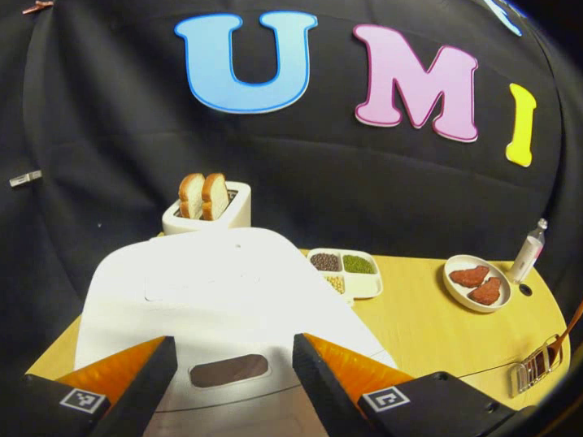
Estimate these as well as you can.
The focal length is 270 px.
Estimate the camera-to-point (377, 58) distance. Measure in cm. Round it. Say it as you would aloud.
forty-seven centimetres

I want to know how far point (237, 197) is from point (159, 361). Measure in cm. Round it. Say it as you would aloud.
forty-two centimetres

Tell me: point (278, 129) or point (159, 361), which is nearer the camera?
point (159, 361)

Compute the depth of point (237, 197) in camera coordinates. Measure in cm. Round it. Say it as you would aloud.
fifty centimetres

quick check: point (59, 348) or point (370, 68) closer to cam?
point (59, 348)

